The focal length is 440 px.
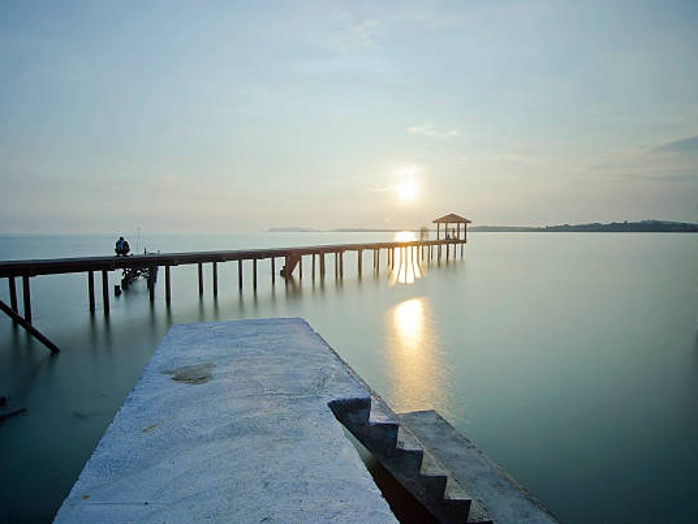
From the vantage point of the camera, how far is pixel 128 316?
568 inches

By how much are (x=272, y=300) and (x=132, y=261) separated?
5.78 metres

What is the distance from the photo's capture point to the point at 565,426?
258 inches

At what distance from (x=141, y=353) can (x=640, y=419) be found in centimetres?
995

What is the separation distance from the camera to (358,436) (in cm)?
320

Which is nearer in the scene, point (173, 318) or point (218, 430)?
point (218, 430)

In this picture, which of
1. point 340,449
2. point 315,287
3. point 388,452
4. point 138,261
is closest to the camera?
point 340,449

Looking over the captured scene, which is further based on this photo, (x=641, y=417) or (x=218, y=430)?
(x=641, y=417)

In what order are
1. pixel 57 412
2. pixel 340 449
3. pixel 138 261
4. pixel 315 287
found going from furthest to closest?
pixel 315 287 → pixel 138 261 → pixel 57 412 → pixel 340 449

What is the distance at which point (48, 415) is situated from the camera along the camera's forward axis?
648 centimetres

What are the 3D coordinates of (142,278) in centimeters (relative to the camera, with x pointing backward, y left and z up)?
(-2794, 1311, -104)

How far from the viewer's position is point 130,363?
9322 mm

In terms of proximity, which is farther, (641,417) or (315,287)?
(315,287)

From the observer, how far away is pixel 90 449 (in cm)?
556

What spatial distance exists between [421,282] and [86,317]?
16.9m

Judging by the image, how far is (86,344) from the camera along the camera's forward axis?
10.6m

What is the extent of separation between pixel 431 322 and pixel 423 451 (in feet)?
37.9

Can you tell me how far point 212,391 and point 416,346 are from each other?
881 centimetres

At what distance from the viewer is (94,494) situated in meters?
2.07

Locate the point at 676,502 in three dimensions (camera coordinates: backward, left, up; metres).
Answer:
(-4.83, -3.65, -2.68)

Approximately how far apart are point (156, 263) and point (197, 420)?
1268cm

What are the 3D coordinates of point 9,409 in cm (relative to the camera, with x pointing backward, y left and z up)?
(-655, 503, -220)

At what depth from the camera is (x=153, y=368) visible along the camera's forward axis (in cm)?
391
